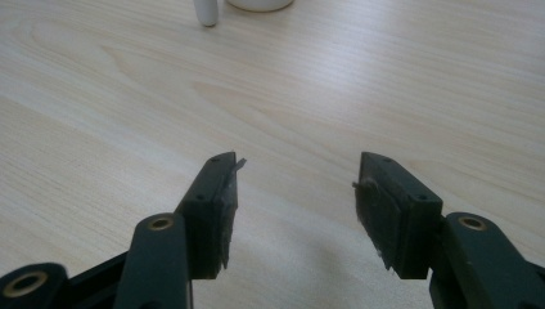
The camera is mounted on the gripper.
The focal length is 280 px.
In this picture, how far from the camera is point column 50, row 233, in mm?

132

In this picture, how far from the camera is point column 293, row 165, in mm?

158

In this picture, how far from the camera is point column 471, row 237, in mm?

60

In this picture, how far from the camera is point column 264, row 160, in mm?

159

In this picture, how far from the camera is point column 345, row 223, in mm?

139

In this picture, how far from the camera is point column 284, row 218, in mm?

140

